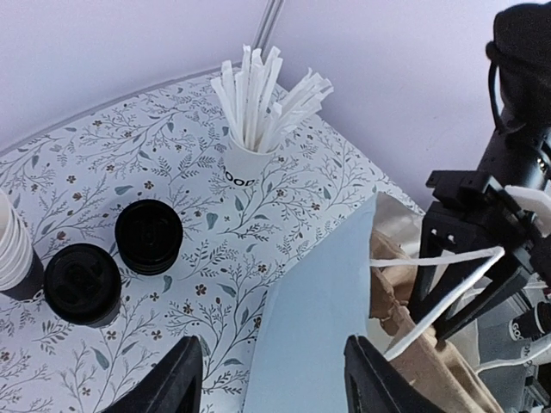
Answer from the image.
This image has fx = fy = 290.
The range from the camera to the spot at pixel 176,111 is fifty-nine centimetres.
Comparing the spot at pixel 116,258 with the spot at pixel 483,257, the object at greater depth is the spot at pixel 116,258.
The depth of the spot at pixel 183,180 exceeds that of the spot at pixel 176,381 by forty-three centimetres.
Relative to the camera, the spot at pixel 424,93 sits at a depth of sixty-one centimetres.
